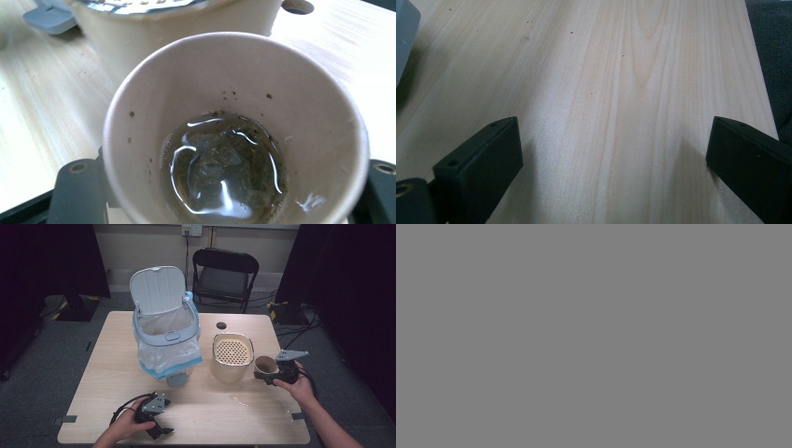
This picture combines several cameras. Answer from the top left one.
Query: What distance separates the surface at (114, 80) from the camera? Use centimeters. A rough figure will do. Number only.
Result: 24
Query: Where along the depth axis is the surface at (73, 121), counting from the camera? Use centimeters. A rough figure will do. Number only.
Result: 20
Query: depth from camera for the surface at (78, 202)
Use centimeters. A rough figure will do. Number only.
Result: 5
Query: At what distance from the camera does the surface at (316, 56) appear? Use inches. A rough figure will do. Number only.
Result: 10
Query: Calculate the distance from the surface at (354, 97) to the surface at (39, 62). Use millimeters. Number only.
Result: 373
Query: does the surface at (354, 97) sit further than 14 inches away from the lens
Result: Nope
